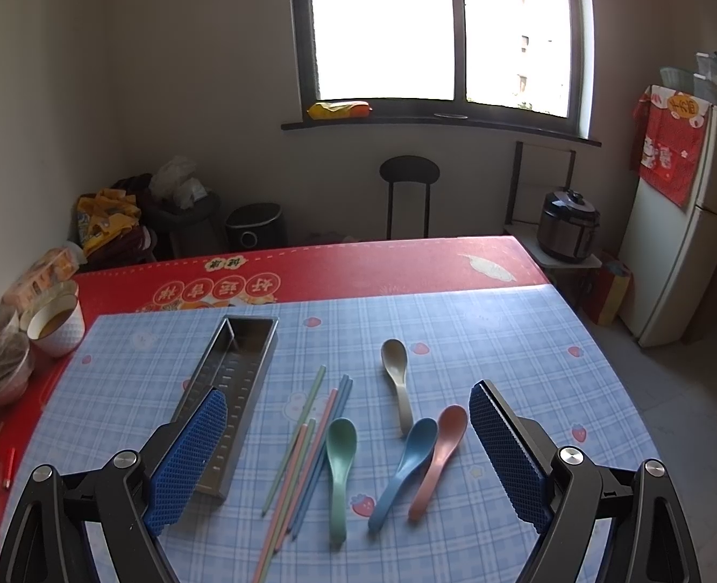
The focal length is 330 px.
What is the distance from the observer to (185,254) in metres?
1.36

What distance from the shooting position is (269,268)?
2.272 ft

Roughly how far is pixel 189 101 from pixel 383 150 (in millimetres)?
861

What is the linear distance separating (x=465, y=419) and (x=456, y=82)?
4.809 ft

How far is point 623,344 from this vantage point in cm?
139.9

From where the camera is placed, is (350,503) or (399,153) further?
(399,153)

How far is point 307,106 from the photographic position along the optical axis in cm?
122.3

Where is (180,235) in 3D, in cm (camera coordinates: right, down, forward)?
(-76.6, -24.8, 127.9)

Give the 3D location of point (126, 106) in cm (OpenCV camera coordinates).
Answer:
(-102.5, -84.7, 104.6)

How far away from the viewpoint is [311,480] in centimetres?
32.9

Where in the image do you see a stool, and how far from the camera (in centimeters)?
(409, 169), 128.3 centimeters

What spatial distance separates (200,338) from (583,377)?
0.63m

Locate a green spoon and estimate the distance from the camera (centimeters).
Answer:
(340, 462), 34.1 centimeters

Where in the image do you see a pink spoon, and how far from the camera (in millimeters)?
(439,454), 337 millimeters

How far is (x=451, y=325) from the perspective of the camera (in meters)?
0.53

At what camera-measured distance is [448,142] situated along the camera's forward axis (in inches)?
51.19

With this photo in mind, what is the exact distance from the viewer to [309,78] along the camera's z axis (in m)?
1.19

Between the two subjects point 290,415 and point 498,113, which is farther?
point 498,113

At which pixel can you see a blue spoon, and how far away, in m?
[404,470], 0.324 m

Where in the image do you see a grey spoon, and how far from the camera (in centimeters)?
[398,376], 43.9 centimeters

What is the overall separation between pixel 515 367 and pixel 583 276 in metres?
1.26

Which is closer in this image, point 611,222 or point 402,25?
point 402,25

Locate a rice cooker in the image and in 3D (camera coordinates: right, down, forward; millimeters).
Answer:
[568,225], at (856, -272, 1140)
